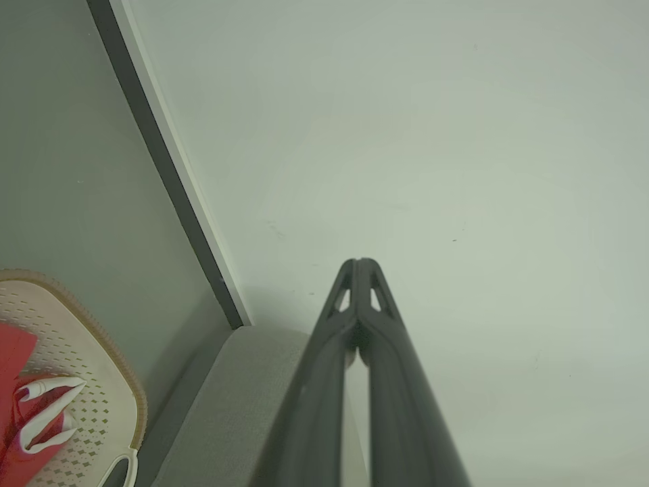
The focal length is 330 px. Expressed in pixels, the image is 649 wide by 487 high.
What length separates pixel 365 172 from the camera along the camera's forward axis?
51.5cm

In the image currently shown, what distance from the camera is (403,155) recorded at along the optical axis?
1.615 ft

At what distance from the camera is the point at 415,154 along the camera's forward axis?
0.486m

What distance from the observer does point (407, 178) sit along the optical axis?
1.648 ft
